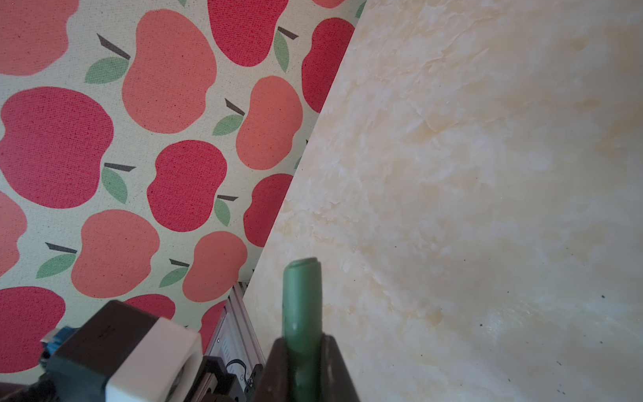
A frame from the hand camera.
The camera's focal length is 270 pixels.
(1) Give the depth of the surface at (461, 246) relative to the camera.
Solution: Approx. 28.0 centimetres.
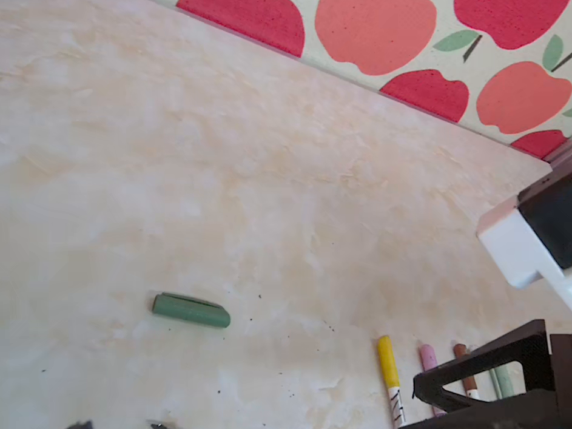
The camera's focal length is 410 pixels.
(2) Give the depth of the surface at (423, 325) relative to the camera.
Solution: Approx. 42.6 centimetres.
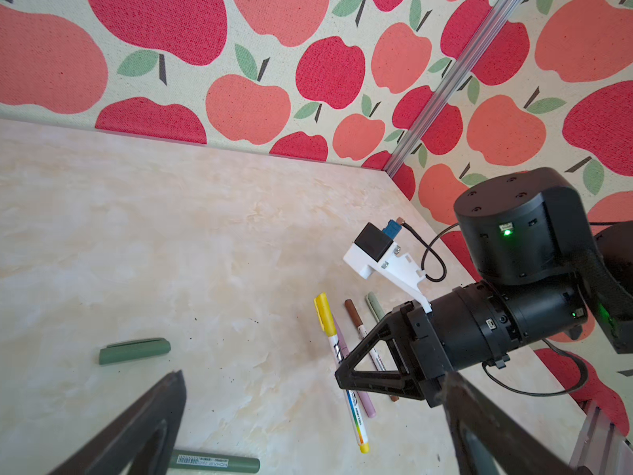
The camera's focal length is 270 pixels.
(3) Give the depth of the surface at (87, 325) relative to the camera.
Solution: Approx. 26.2 centimetres.
